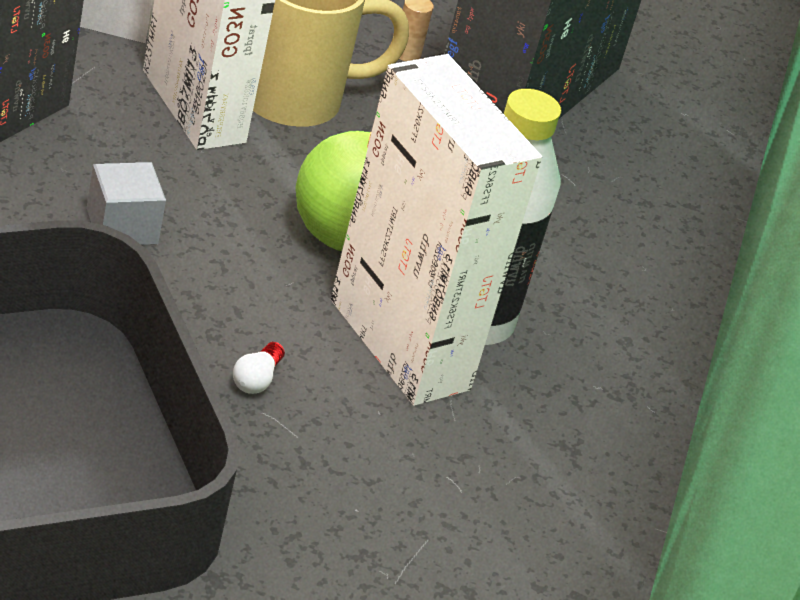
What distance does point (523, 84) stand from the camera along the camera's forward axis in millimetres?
1460

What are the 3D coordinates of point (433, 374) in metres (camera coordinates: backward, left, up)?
(-1.298, -0.019, -0.042)

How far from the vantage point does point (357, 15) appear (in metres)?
1.455

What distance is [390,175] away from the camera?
50.30 inches

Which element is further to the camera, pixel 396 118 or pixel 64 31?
pixel 64 31

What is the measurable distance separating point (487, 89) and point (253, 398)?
0.302 m

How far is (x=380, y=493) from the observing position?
125.0cm

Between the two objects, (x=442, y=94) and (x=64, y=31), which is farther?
(x=64, y=31)

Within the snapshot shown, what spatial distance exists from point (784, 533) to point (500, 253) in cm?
54.1

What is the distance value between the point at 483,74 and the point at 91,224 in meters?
0.317

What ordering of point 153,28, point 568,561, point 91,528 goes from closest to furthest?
point 91,528, point 568,561, point 153,28

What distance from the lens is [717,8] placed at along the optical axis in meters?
1.708

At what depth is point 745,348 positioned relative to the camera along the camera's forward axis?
1154 mm

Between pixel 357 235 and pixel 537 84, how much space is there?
21.8 centimetres

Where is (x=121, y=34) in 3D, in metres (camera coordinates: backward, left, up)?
(-1.522, 0.183, 0.174)

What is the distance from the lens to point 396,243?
128.7 centimetres

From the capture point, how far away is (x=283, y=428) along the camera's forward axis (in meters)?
1.273
